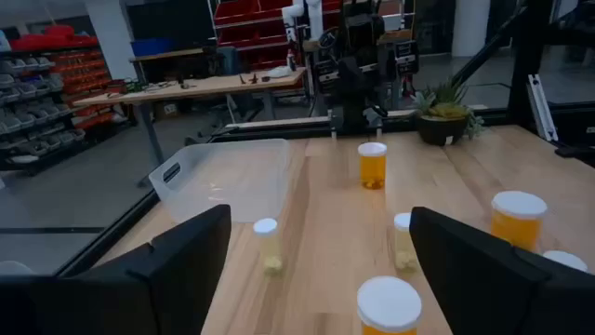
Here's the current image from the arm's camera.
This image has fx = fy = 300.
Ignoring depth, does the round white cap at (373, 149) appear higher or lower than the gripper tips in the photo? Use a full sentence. The round white cap at (373, 149) is higher in the photo.
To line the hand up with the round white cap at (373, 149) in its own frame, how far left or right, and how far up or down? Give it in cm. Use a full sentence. Aligning the claw with the round white cap at (373, 149) in the gripper's own frame takes 10.4 cm to the right and 7.4 cm down.
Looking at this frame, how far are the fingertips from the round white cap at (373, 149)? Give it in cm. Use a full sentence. The separation between the fingertips and the round white cap at (373, 149) measures 38.0 cm.
